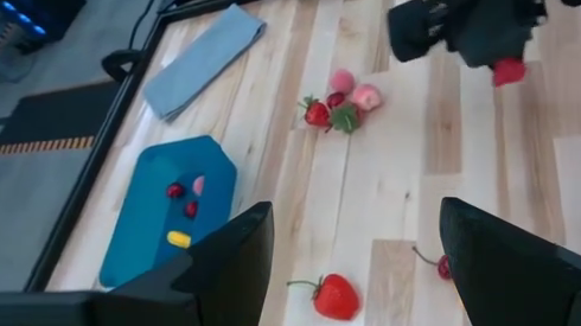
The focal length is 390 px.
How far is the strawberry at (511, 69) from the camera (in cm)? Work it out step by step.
True size ≈ 2.6 cm
Edge pixels: (493, 74), (525, 66)
Apparent size = √((525 - 493)² + (74 - 66)²) = 33 px
Distance from the camera = focal length × true size / apparent size = 390 × 2.6 / 33 = 30.7 cm
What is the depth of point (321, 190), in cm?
46.1
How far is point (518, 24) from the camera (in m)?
0.279
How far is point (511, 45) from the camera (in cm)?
29.2
